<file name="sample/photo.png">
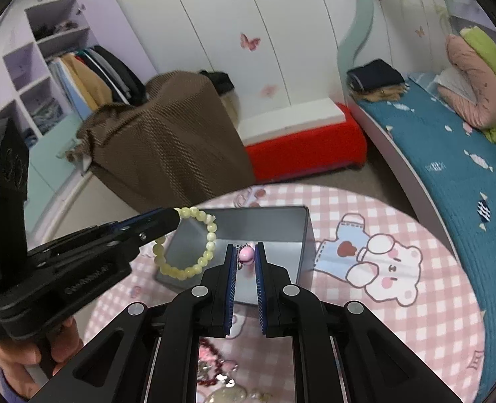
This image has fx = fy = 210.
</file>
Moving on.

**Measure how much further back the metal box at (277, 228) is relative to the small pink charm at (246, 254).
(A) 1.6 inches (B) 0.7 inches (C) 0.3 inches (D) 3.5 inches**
D

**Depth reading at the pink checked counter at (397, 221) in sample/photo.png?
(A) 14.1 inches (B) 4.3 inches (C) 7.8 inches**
C

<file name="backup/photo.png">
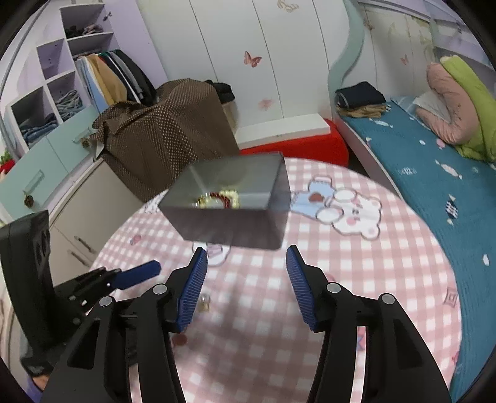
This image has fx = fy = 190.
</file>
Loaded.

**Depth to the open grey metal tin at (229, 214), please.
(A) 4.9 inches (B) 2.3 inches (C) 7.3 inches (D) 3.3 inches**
C

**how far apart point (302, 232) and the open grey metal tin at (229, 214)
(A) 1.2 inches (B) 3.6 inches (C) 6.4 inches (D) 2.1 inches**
B

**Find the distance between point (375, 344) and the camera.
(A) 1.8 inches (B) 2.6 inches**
A

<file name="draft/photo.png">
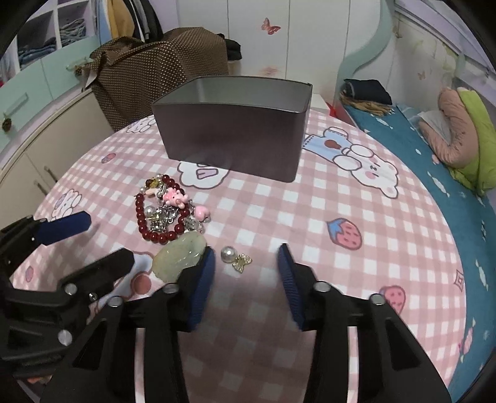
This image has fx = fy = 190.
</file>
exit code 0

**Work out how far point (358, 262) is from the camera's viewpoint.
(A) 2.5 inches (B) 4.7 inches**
B

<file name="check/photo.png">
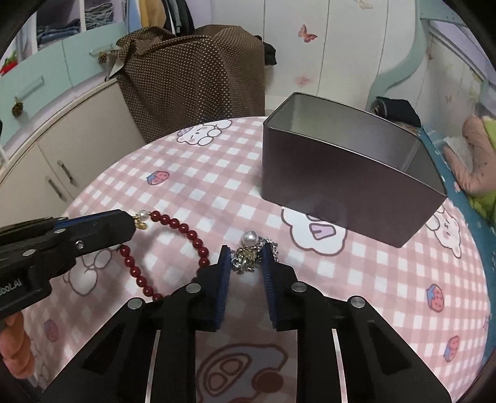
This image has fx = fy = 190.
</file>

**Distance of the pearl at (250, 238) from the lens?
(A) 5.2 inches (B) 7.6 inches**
A

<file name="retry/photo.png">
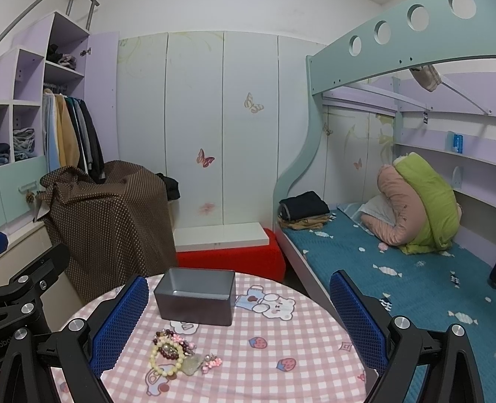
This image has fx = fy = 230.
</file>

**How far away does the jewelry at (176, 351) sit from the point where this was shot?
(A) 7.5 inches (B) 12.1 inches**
B

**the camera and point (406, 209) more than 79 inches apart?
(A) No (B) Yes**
A

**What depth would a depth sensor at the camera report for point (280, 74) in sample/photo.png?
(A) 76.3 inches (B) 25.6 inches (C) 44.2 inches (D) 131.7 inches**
C

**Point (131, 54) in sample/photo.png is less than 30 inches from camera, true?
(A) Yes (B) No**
B

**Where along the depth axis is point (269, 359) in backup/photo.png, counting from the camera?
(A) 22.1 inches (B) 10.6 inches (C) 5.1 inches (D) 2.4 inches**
C

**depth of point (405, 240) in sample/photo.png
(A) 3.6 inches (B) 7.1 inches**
B

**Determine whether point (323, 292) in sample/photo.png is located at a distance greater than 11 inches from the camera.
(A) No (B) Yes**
A

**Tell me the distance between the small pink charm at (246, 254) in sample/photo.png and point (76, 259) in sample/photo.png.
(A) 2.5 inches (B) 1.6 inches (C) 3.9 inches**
C

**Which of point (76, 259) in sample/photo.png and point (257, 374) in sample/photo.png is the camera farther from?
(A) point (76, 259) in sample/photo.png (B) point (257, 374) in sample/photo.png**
B

